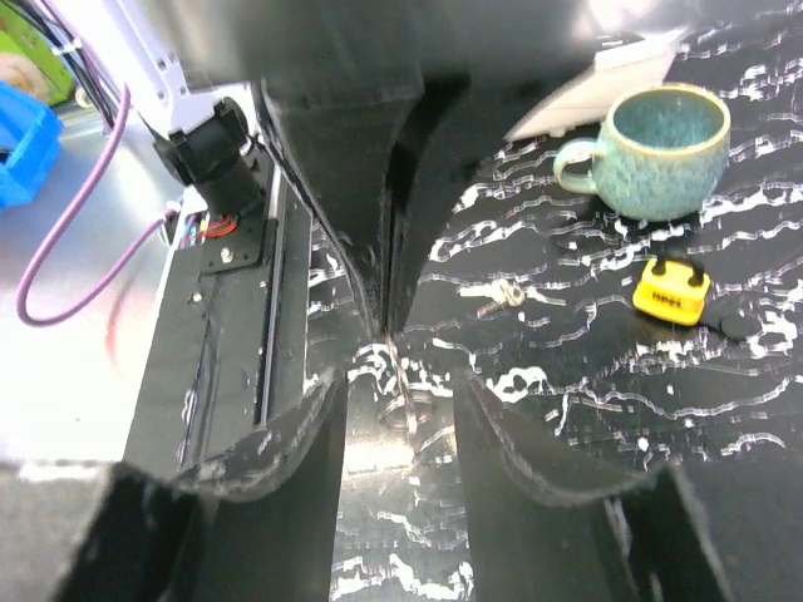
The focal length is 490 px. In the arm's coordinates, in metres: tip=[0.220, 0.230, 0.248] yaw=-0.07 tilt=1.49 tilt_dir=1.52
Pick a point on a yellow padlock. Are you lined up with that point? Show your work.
Yellow padlock: pixel (670, 294)
Spot straight below the gripper: (400, 370)
Offset right in the picture ~ 0.168 m
Offset up in the picture ~ 0.150 m
Picture right, in the arm's axes = (cos(yaw), sin(yaw)) = (cos(-0.07), sin(-0.07)) = (0.998, -0.070)
Picture up, in the arm's axes = (-sin(yaw), cos(yaw)) = (0.070, 0.998)
Move = offset right * picture right + offset up * picture up = 0.168 * (0.998, -0.070) + 0.150 * (0.070, 0.998) = (0.178, 0.138) m
New position = tip + move = (0.220, 0.230) + (0.178, 0.138) = (0.398, 0.368) m
Length of the move = sqrt(0.178**2 + 0.138**2) = 0.225 m
Lined up (within 0.02 m)? 0.225 >= 0.02, so no
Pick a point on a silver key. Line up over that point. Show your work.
Silver key: pixel (511, 291)
Spot straight below the gripper: (400, 370)
Offset right in the picture ~ 0.054 m
Offset up in the picture ~ 0.196 m
Picture right, in the arm's axes = (cos(yaw), sin(yaw)) = (cos(-0.07), sin(-0.07)) = (0.998, -0.070)
Picture up, in the arm's axes = (-sin(yaw), cos(yaw)) = (0.070, 0.998)
Move = offset right * picture right + offset up * picture up = 0.054 * (0.998, -0.070) + 0.196 * (0.070, 0.998) = (0.068, 0.192) m
New position = tip + move = (0.220, 0.230) + (0.068, 0.192) = (0.288, 0.422) m
Length of the move = sqrt(0.068**2 + 0.192**2) = 0.204 m
Lined up already (within 0.02 m)? 0.204 >= 0.02, so no
